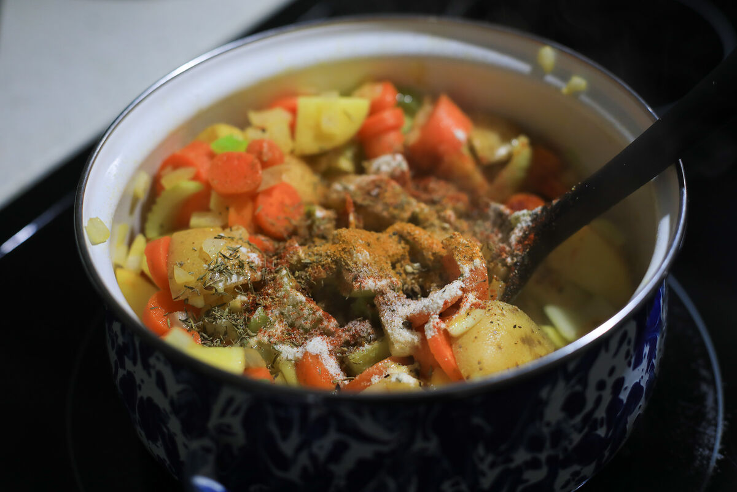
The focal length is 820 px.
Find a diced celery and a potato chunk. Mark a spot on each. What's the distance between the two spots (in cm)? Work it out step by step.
Diced celery: at (367, 356), depth ≈ 28.7 cm
Potato chunk: at (500, 341), depth ≈ 26.7 cm
Gap in the image plane ≈ 4.4 cm
Depth gap = 28.7 − 26.7 = 2.0 cm
Straight-line distance = √(gap in the image plane² + depth gap²) = √(4.4² + 2.0²) = 4.8 cm
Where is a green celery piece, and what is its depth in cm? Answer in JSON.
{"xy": [168, 208], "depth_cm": 33.3}
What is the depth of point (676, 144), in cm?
27.5
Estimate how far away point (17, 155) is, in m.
0.420
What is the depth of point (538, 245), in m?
0.317
